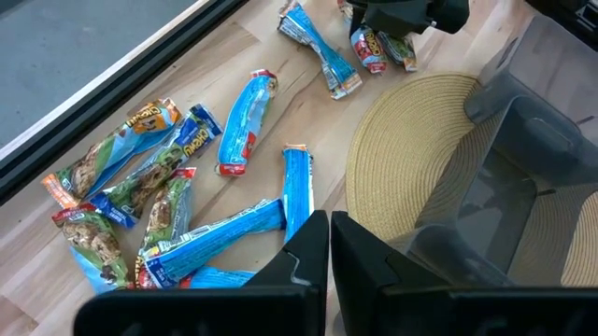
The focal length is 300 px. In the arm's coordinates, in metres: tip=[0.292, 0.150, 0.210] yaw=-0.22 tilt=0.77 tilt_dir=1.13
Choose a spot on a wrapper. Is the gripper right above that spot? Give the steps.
Wrapper: at (76, 182)
Where the gripper would land: (269, 270)
Error right in the picture ≈ -0.174 m
Error up in the picture ≈ 0.067 m
Picture right, in the arm's axes = (cos(yaw), sin(yaw)) = (cos(-0.22), sin(-0.22)) = (0.976, -0.218)
Picture up, in the arm's axes = (-sin(yaw), cos(yaw)) = (0.218, 0.976)
Move = error right * picture right + error up * picture up = -0.174 * (0.976, -0.218) + 0.067 * (0.218, 0.976) = (-0.155, 0.103) m
Target = tip + move = (0.292, 0.150) + (-0.155, 0.103) = (0.137, 0.253) m
Distance to move = sqrt((-0.155)^2 + 0.103^2) = 0.186 m
Lined up (within 0.02 m)? 0.186 >= 0.02, so no
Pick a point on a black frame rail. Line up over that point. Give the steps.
Black frame rail: at (40, 150)
Where the gripper would land: (269, 270)
Error right in the picture ≈ -0.212 m
Error up in the picture ≈ 0.096 m
Picture right, in the arm's axes = (cos(yaw), sin(yaw)) = (cos(-0.22), sin(-0.22)) = (0.976, -0.218)
Picture up, in the arm's axes = (-sin(yaw), cos(yaw)) = (0.218, 0.976)
Move = error right * picture right + error up * picture up = -0.212 * (0.976, -0.218) + 0.096 * (0.218, 0.976) = (-0.186, 0.140) m
Target = tip + move = (0.292, 0.150) + (-0.186, 0.140) = (0.106, 0.290) m
Distance to move = sqrt((-0.186)^2 + 0.140^2) = 0.233 m
Already lined up (within 0.02 m)? 0.233 >= 0.02, so no
